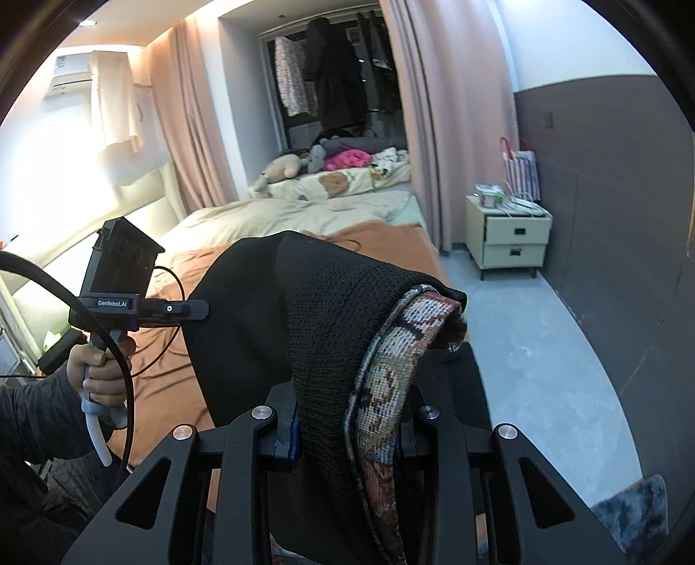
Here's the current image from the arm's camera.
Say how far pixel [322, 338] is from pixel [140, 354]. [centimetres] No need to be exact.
49 cm
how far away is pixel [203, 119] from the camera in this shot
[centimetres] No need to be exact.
132 cm
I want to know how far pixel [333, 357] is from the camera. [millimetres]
74 mm
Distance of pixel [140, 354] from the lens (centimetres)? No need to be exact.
40 cm
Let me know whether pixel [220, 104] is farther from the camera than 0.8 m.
Yes
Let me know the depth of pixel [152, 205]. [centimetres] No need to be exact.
144 cm
